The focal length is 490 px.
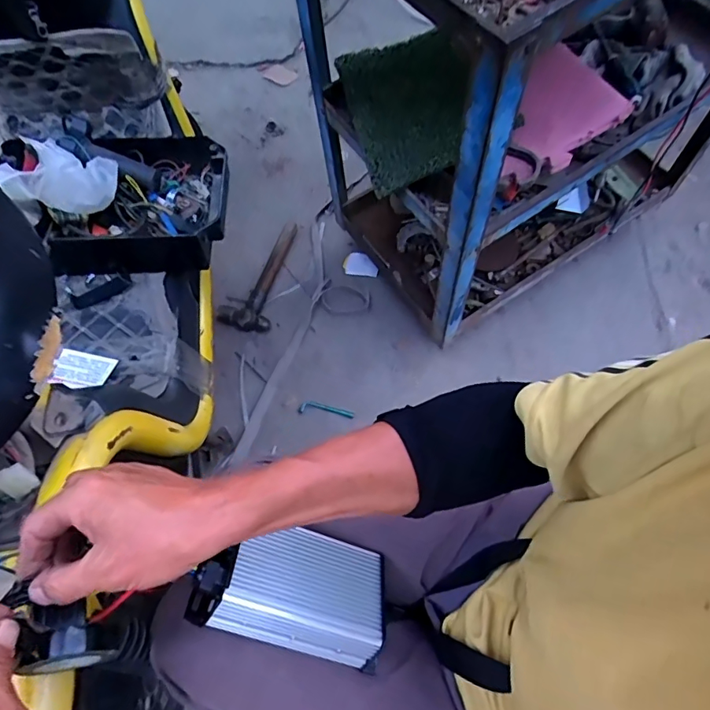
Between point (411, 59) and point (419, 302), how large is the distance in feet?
1.408

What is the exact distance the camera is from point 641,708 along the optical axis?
0.728 ft

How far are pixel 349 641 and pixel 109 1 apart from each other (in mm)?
868

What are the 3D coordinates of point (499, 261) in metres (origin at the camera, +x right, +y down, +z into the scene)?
(0.299, -0.193, 1.020)

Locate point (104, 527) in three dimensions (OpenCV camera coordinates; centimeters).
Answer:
(-15.3, 10.5, 30.0)

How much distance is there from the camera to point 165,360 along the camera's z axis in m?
0.667

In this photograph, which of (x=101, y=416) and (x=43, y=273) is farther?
(x=101, y=416)

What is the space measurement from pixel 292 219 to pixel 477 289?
19.45 inches

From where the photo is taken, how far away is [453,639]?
1.581 feet

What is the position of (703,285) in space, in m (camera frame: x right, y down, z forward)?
(0.772, -0.154, 1.091)

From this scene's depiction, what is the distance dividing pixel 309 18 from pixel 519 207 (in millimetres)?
386

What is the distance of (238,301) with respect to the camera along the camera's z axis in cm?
111.8

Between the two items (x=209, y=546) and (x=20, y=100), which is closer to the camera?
(x=209, y=546)

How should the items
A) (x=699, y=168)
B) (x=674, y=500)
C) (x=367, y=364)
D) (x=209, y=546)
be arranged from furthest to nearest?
(x=699, y=168) > (x=367, y=364) > (x=209, y=546) > (x=674, y=500)

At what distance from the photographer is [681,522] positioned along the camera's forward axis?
255 millimetres

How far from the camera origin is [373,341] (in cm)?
105.3

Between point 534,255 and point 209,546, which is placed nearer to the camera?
point 209,546

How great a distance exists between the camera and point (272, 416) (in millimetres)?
1008

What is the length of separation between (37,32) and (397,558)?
80.5cm

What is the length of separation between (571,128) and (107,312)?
0.712 metres

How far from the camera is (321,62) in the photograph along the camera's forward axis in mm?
735

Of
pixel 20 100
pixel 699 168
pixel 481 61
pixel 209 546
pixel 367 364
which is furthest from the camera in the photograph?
pixel 699 168

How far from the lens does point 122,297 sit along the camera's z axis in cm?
70.6
